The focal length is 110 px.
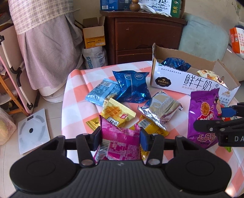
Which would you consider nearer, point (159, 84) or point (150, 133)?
point (150, 133)

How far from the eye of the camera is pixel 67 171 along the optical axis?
4.8cm

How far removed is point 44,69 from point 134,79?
0.49 m

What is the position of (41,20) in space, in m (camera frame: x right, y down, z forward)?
(-0.367, -0.378, 0.320)

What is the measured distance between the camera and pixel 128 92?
0.788ft

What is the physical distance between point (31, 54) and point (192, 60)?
749 millimetres

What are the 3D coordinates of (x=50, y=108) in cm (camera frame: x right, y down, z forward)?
(-46.5, 3.9, 64.9)

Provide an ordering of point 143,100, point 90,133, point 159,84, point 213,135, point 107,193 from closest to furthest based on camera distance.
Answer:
point 107,193, point 213,135, point 90,133, point 143,100, point 159,84

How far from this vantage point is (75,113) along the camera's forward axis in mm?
245

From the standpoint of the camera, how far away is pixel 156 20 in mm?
467

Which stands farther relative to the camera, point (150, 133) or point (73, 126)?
point (73, 126)

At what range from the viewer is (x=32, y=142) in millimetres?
472

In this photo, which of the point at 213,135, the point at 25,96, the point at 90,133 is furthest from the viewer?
the point at 25,96

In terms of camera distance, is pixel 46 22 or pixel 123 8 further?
pixel 123 8

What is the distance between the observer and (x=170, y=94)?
0.28 metres

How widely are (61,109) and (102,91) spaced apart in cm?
50.3

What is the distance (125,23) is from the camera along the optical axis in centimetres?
45.9

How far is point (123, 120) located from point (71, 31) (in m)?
0.58

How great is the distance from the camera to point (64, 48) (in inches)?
19.54

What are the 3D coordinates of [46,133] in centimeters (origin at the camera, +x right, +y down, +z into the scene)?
(-40.9, 17.3, 51.7)

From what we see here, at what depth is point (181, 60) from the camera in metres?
0.27

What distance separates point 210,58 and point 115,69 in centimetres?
51.3

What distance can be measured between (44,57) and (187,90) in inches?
24.75
